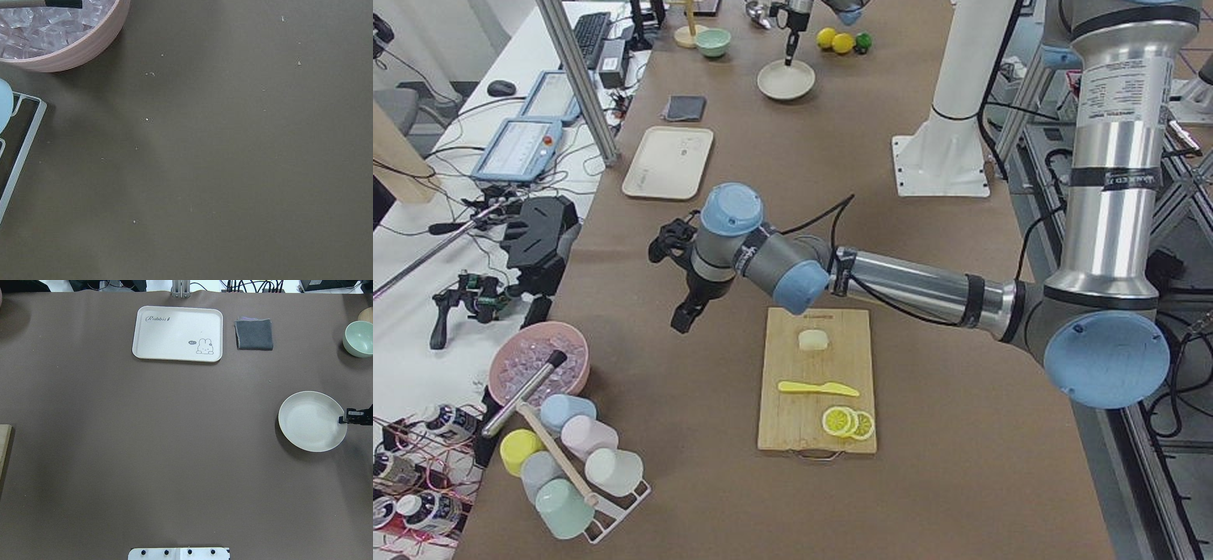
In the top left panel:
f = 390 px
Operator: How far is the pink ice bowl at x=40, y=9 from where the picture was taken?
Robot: Judging by eye, the pink ice bowl at x=40, y=9 is 42.3 cm from the camera.
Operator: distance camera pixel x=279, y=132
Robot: From the lens, pixel x=279, y=132 is about 41.6 cm away.
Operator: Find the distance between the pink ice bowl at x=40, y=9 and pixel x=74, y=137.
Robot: The distance from the pink ice bowl at x=40, y=9 to pixel x=74, y=137 is 14.5 cm.
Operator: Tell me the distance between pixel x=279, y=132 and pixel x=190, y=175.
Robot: A straight line from pixel x=279, y=132 to pixel x=190, y=175 would be 10.5 cm long.
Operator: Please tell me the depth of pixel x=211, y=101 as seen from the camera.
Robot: The distance from the camera to pixel x=211, y=101 is 43.4 cm.
